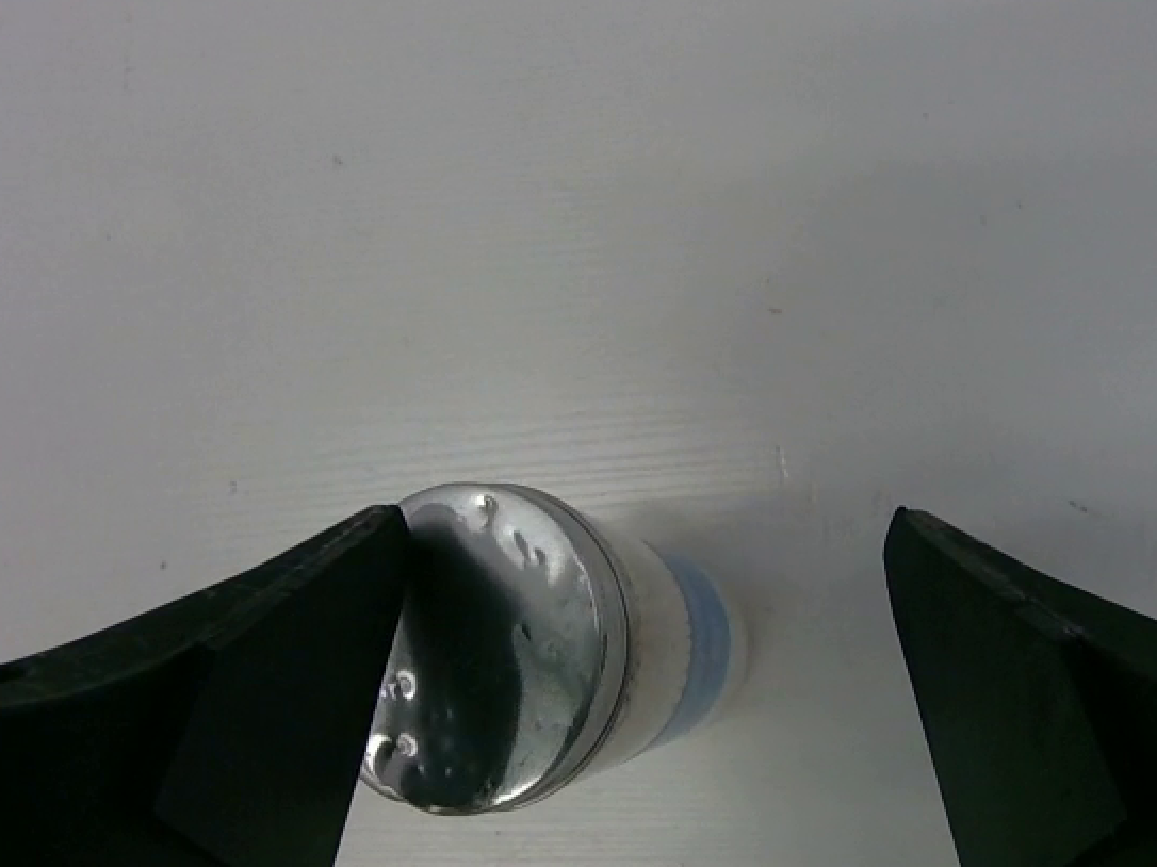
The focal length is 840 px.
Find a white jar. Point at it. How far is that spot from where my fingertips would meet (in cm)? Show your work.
Where the fingertips would meet: at (642, 525), depth ≈ 14.9 cm
White jar: at (527, 650), depth ≈ 14.4 cm
Forward = object depth − fingertip depth = 14.4 − 14.9 = -0.5 cm
Right of the fingertips ≈ -2.0 cm
Down from the fingertips ≈ 2.1 cm
Straight-line distance = √(forward² + right² + down²) = √((-0.5)² + (-2.0)² + 2.1²) = 2.9 cm
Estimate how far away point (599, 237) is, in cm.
30.7
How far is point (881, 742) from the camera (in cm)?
27.5
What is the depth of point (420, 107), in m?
0.321
